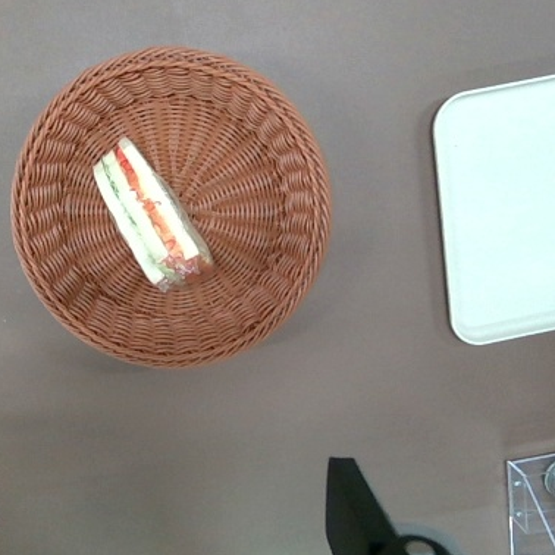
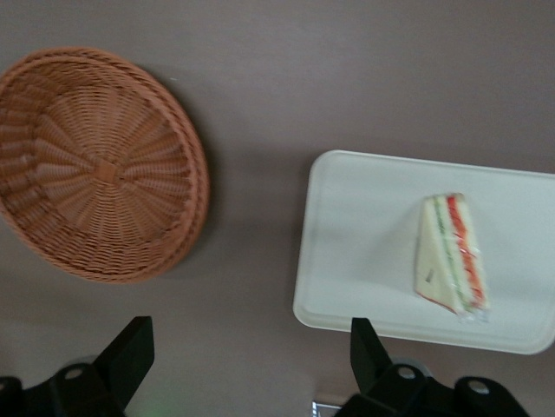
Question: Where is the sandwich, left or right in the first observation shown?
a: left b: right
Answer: a

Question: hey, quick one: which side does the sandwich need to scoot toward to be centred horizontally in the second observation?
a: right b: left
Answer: b

